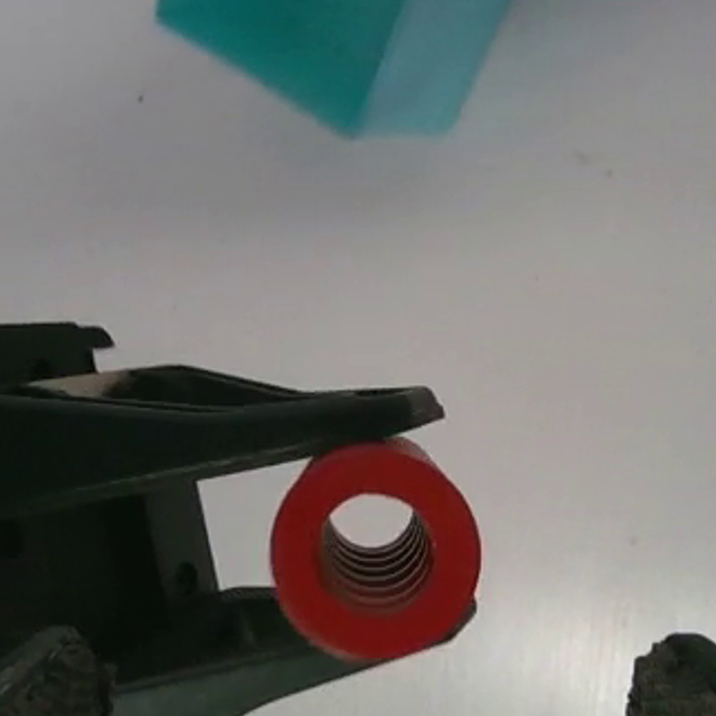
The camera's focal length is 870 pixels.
the red spring seen at (386, 601), width
Reply in plain English. The red spring seen at (386, 601) has a width of 32 mm.
From where this photo was taken, how far away is the red spring seen at (386, 601)? Reply in plain English. In this image, the depth of the red spring seen at (386, 601) is roughly 134 mm.
